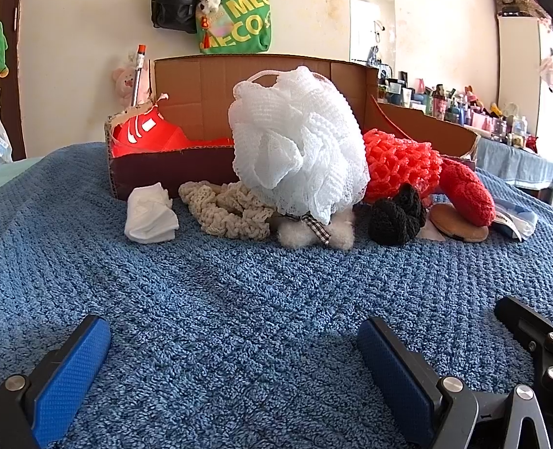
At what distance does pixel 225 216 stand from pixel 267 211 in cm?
2.6

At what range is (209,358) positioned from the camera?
0.094 meters

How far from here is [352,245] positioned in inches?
6.94

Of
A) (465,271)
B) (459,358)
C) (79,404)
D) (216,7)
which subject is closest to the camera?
(79,404)

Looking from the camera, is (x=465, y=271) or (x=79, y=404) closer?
(x=79, y=404)

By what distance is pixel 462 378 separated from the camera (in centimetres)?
8.7

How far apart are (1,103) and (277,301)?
1572 millimetres

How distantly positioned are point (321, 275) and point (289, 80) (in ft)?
0.356

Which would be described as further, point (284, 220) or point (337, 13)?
point (337, 13)

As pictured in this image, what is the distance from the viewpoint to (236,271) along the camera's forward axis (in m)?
0.145

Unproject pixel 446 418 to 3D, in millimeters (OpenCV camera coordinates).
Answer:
(43, 45, 52)

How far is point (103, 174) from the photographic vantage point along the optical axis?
27.7cm

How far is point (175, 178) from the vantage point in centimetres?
21.5

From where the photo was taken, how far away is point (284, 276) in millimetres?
145

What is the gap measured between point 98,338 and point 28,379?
33 mm

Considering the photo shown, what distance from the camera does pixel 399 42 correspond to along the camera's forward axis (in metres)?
1.390

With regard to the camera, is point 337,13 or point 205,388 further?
point 337,13

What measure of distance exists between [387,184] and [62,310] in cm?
19.9

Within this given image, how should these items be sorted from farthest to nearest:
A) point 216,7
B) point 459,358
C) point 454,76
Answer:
point 454,76, point 216,7, point 459,358

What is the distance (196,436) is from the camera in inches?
2.62

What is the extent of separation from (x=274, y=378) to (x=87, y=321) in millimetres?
67

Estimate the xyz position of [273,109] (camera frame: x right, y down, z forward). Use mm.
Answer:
(0, -62, 153)

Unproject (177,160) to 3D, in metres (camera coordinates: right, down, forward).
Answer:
(-0.071, -0.047, 0.206)
